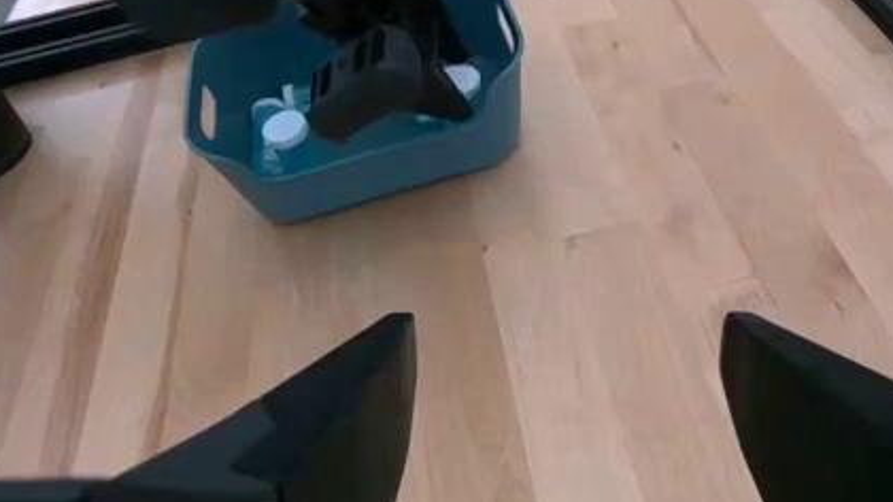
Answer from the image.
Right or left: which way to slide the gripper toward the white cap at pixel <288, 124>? left
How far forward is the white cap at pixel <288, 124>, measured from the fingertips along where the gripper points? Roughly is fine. 12in
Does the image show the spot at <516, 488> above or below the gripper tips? below
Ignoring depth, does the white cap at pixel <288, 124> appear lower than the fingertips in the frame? no
